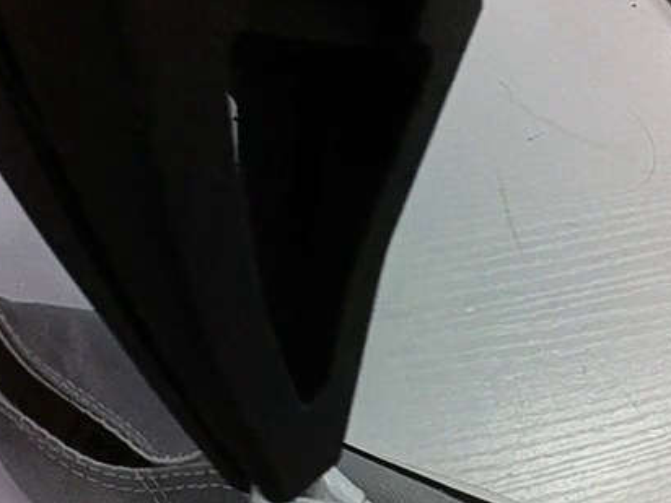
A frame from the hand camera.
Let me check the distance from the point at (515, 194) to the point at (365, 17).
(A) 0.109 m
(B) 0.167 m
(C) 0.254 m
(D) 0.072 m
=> (B) 0.167 m
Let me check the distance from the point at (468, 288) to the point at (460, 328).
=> 0.016 m
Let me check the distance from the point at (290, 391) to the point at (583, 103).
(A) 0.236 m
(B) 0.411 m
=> (A) 0.236 m
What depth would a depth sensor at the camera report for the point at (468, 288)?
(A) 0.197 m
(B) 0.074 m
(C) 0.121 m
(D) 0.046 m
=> (A) 0.197 m
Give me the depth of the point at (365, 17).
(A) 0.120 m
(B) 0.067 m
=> (B) 0.067 m
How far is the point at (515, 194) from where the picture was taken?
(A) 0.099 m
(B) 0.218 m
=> (B) 0.218 m
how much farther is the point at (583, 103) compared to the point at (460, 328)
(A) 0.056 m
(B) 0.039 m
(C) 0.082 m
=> (A) 0.056 m
